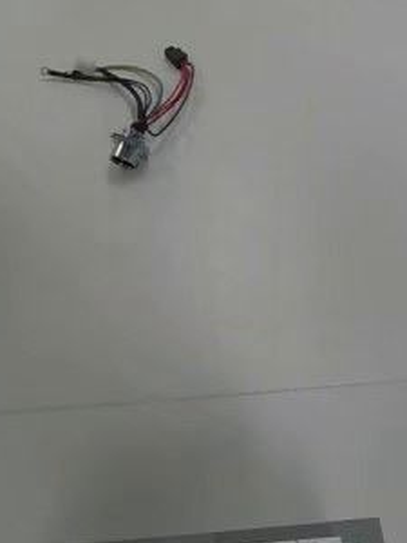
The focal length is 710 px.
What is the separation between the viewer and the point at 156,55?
71.9 centimetres

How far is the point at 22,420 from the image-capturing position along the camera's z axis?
51.0 cm

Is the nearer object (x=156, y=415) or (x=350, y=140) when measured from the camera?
(x=156, y=415)

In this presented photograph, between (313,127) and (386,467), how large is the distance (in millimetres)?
314

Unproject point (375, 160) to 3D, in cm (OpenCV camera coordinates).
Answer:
(15.3, -10.0, 62.8)

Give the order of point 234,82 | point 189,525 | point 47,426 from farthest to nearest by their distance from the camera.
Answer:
point 234,82, point 47,426, point 189,525

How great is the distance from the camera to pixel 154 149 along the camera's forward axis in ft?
2.121

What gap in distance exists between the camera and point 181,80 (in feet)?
2.263

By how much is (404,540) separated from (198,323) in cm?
20.2

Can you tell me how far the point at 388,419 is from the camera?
49.8cm

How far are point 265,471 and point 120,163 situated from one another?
0.968 feet

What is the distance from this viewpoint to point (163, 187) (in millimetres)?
621

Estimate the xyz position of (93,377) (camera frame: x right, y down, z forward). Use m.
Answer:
(-0.080, 0.076, 0.526)

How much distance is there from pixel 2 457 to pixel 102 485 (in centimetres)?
7.3

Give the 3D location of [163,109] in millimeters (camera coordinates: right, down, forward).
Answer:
(-38, -155, 669)

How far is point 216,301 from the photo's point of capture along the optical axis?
55.6 centimetres

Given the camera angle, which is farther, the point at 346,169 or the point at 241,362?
the point at 346,169

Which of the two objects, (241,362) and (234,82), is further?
(234,82)

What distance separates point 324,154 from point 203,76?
153mm

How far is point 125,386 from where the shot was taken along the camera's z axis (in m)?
0.520

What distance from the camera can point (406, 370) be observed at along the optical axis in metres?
0.518

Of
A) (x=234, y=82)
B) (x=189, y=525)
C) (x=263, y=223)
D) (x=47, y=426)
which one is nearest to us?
(x=189, y=525)

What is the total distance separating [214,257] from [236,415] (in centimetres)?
13.3
